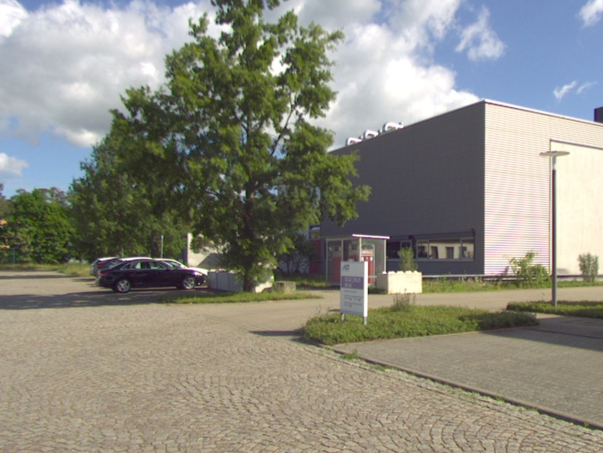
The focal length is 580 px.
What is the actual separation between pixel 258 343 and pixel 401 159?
25.0 m

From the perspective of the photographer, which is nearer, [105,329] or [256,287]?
[105,329]

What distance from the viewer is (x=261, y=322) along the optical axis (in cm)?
1261

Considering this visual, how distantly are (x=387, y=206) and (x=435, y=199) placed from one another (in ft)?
14.7

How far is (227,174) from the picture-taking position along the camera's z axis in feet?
69.7

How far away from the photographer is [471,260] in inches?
1076

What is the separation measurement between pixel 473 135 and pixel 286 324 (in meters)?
18.5

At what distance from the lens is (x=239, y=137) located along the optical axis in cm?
1939

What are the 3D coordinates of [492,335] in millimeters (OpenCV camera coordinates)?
(3332, 1838, 9791)

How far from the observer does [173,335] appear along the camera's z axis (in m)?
11.0

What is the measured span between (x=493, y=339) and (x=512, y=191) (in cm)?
1991

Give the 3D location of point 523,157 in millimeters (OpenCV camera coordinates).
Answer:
(11129, -3368, 28385)

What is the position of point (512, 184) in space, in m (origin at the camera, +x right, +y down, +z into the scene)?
(10.39, -2.04, 27.92)

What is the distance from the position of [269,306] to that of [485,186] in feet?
47.6

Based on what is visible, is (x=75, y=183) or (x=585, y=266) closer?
(x=585, y=266)

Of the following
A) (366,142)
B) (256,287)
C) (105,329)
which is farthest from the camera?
(366,142)

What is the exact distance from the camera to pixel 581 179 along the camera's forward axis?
30.1 m

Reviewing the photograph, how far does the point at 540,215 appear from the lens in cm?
2861

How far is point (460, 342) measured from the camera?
9.15 meters

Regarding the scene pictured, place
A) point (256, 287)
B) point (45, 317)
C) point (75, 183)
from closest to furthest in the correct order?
point (45, 317) < point (256, 287) < point (75, 183)

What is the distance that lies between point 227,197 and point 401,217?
16.3 metres

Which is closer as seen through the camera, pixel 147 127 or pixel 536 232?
pixel 147 127

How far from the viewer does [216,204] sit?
18.6 metres
